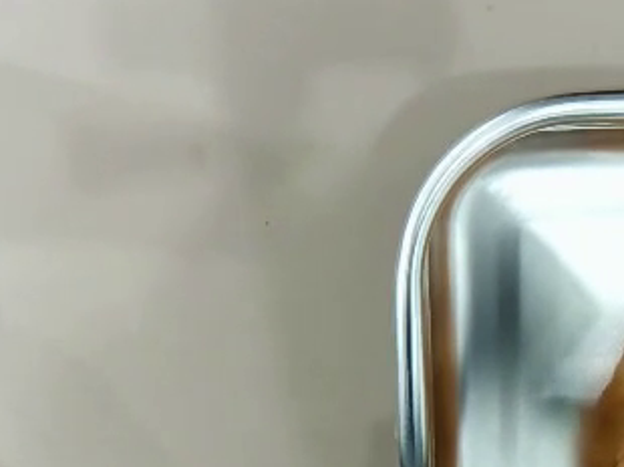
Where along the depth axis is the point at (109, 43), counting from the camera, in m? about 0.16 metres
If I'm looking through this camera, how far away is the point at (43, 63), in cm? about 17 centimetres
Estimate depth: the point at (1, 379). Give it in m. about 0.18 metres
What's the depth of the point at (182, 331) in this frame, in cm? about 17 centimetres
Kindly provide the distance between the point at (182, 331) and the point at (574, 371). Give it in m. about 0.10 metres
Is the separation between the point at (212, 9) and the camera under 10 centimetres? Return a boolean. false
